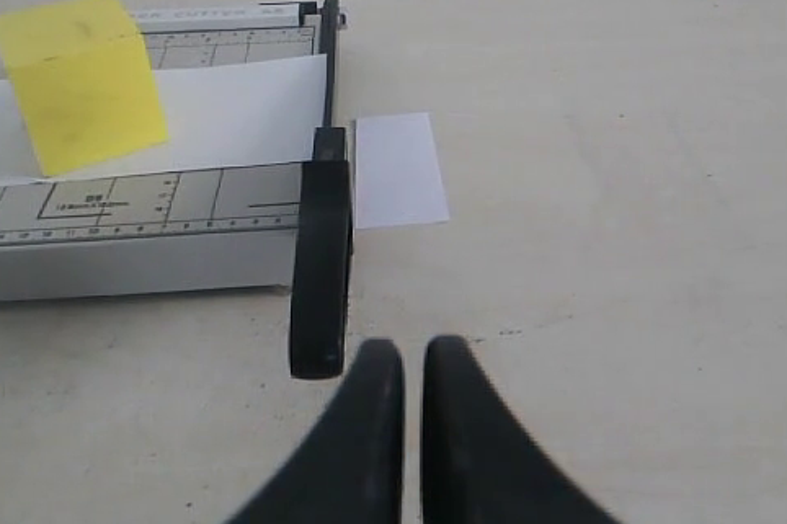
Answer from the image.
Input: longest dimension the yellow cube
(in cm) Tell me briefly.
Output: close to 8.2 centimetres
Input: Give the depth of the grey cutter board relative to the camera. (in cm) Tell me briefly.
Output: Somewhere near 34.9 centimetres.
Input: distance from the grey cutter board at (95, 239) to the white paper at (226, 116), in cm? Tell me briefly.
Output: 10.3 centimetres
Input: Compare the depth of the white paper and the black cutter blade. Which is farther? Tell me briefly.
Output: The white paper is further away.
